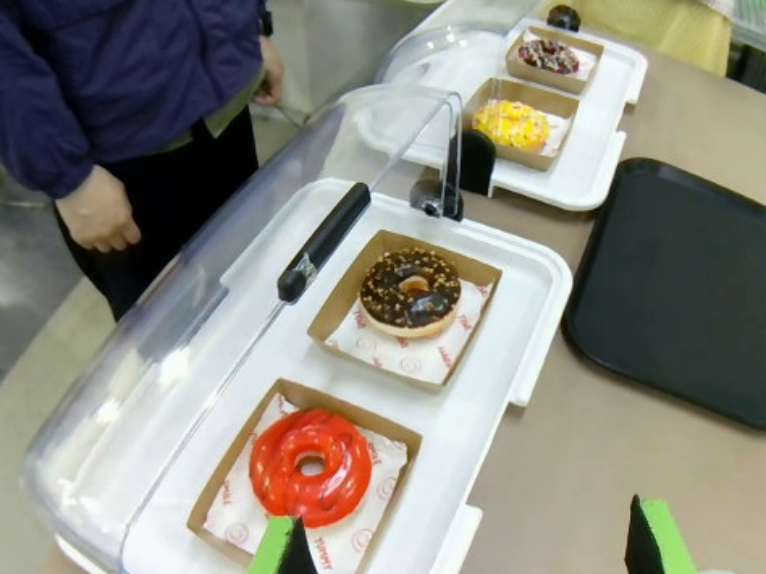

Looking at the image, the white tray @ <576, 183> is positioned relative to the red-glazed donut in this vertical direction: up.
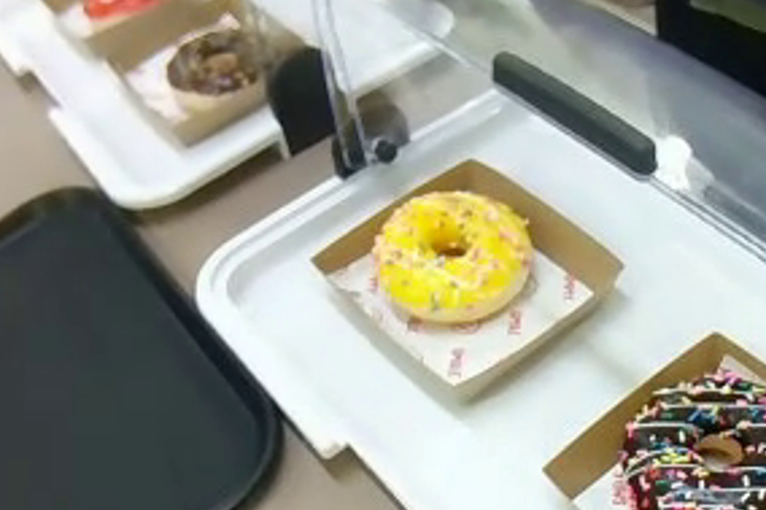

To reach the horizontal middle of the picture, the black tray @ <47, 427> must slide right.
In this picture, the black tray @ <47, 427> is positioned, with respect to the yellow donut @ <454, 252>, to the left.
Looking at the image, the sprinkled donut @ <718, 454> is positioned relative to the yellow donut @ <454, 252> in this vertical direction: down.
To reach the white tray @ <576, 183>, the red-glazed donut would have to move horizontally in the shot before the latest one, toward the right.
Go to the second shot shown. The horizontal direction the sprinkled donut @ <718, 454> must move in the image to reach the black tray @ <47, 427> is left.
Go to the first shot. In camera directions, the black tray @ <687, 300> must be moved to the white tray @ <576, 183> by 97 mm left, 145 mm up and 90 mm forward.
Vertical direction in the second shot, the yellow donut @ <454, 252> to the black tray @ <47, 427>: down.
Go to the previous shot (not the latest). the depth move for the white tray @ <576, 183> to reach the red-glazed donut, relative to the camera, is closer
